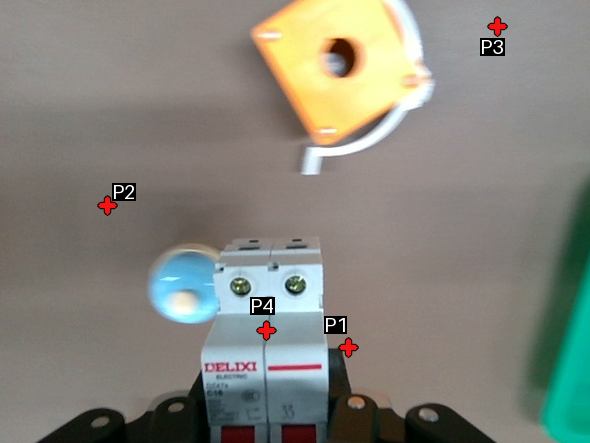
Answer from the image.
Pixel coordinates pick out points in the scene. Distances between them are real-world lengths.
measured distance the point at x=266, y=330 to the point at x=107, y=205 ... 25.0 centimeters
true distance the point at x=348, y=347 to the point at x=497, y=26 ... 28.4 centimeters
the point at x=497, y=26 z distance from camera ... 28.4 centimeters
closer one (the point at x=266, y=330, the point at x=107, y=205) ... the point at x=266, y=330
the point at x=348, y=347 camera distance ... 37.2 centimeters
